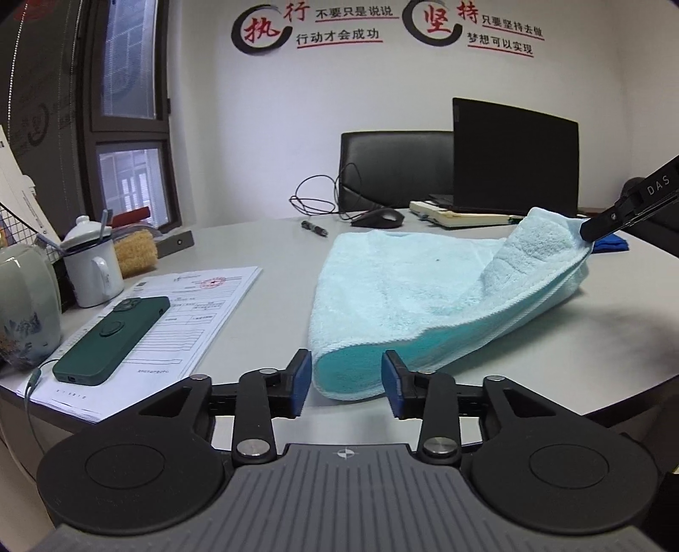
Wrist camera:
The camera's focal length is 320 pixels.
Depth estimate for the green phone at x=112, y=339, please. The camera is separated from the green phone at x=112, y=339 by 24.3 cm.
What is the depth value of the white mug at x=91, y=263? In this image, the depth of the white mug at x=91, y=263 is roughly 33.9 cm.
Which is the closer of the two, pixel x=595, y=170 or pixel x=122, y=102? Of pixel x=595, y=170 and pixel x=122, y=102, the one in front from the camera's view is pixel x=122, y=102.
Can you measure the white mug at x=91, y=263 to pixel x=584, y=101? The segment joining the white mug at x=91, y=263 and pixel x=584, y=101 has a length of 273.4 cm.
I wonder if pixel x=119, y=308 is further away from the camera than pixel x=94, y=379. Return a boolean. True
